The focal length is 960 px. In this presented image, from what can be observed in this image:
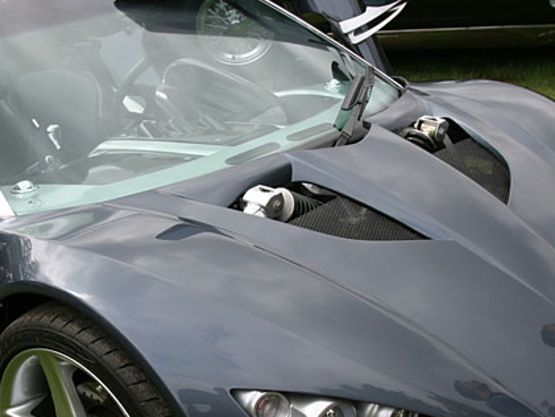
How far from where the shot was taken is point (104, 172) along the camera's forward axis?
2445mm

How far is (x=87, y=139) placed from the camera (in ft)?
8.33

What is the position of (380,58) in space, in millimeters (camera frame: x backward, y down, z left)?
(-3807, -572, -391)

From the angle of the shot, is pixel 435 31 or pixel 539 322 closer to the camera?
pixel 539 322

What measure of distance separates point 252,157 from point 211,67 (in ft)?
1.65

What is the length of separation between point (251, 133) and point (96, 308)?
0.88m

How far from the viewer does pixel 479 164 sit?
2611 millimetres

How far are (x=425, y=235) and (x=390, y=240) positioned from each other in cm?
9

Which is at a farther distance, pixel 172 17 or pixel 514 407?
pixel 172 17

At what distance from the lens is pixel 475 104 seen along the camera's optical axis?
119 inches

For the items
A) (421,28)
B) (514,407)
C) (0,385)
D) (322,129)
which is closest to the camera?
(514,407)

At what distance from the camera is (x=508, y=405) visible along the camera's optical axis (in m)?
1.82

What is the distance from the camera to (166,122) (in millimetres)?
2685

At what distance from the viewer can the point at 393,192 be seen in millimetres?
2335

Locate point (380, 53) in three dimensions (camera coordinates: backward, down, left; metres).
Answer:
(-3.88, -0.60, -0.40)

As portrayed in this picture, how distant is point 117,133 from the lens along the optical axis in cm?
259

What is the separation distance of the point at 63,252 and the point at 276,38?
4.17 feet

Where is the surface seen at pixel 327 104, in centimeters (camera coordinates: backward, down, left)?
(-284, -30, -14)

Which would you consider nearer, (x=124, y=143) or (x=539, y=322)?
(x=539, y=322)

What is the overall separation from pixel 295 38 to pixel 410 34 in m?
3.23

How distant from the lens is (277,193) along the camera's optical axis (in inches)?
90.3

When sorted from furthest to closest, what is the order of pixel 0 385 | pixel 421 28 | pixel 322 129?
1. pixel 421 28
2. pixel 322 129
3. pixel 0 385

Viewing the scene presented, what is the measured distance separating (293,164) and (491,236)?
1.71ft
